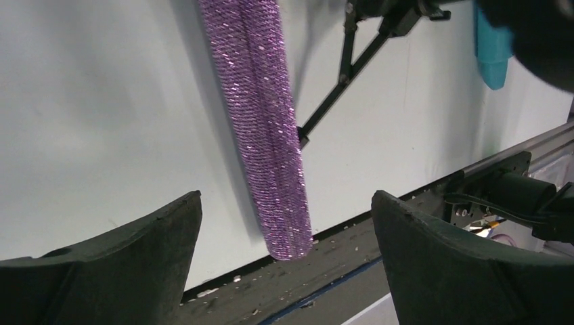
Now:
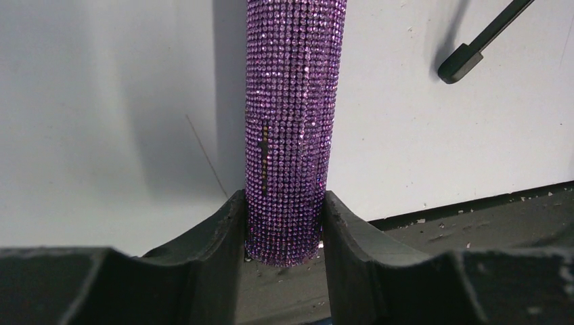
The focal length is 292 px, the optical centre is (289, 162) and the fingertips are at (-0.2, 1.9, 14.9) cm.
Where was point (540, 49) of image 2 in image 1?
[384, 104]
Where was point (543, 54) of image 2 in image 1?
[388, 107]
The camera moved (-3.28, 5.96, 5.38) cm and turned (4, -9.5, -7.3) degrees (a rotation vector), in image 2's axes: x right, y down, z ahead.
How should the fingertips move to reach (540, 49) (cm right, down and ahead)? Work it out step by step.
In image 1: (384, 104)
Lens distortion: small
Without the rotation = (384, 104) rotated by (-4, 9.5, 7.3) degrees = (446, 138)
Disparity in x = 446 - 540 = -94 px
Pixels from centre = 446 - 289 = 157 px
Depth = (focal length × move right - pixels from centre × move ahead) / disparity = (292 × (-3.28) - 157 × 5.38) / (-94) = (-957.76 - 844.66) / (-94) = -1802.42 / (-94) = 19.2 cm
Right of the camera ≈ 16.7 cm
Down from the camera ≈ -7.5 cm
From the fingertips = (right, down, depth) - fingertips = (16.7, -7.5, 19.2) - (-0.2, 1.9, 14.9) = (16.9, -9.4, 4.3) cm
Between the fingers? no
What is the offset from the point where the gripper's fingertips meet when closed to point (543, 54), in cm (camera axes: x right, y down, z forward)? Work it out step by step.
In image 1: (388, 107)
Lens distortion: small
Without the rotation = (388, 107) rotated by (-4, 9.5, 7.3) degrees = (450, 142)
Disparity in x = 450 - 543 = -93 px
Pixels from centre = 450 - 289 = 161 px
Depth = (focal length × move right - pixels from centre × move ahead) / disparity = (292 × (-3.28) - 161 × 5.38) / (-93) = (-957.76 - 866.18) / (-93) = -1823.94 / (-93) = 19.6 cm
Right of the camera ≈ 17.3 cm
Down from the camera ≈ -7.4 cm
From the fingertips = (right, down, depth) - fingertips = (17.3, -7.4, 19.6) - (-0.2, 1.9, 14.9) = (17.5, -9.3, 4.7) cm
Between the fingers? no
